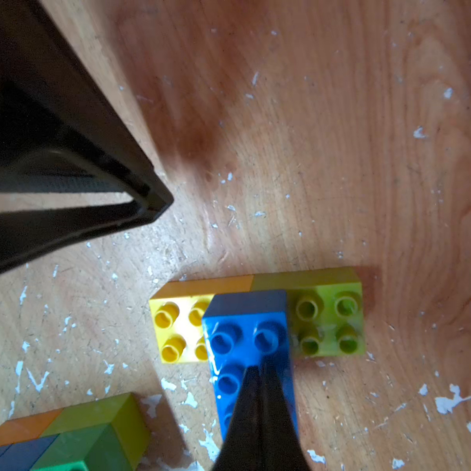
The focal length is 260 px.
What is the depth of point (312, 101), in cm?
11.9
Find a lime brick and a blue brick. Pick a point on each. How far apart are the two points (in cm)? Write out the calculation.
Lime brick: pixel (115, 411), depth ≈ 14.7 cm
Blue brick: pixel (245, 318), depth ≈ 9.7 cm
Gap across the image ≈ 9.9 cm
Depth gap = 14.7 - 9.7 = 5.0 cm
Distance = √(gap across the image² + depth gap²) = √(9.9² + 5.0²) = 11.1 cm
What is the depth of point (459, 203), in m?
0.120
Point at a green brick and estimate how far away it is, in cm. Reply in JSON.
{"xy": [324, 293], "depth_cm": 11.5}
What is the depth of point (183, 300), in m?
0.123
